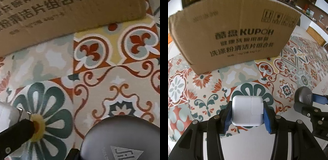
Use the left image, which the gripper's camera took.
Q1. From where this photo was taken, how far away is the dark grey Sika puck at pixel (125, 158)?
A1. 9.4 centimetres

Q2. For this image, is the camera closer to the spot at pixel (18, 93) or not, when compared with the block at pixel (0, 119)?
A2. Nope

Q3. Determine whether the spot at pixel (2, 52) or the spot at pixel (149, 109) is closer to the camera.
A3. The spot at pixel (149, 109)

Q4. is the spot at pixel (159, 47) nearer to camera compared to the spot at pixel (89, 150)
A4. Nope

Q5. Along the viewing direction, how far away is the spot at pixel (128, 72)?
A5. 16.9 centimetres

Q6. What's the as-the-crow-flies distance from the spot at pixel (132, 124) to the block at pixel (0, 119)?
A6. 11.4 centimetres

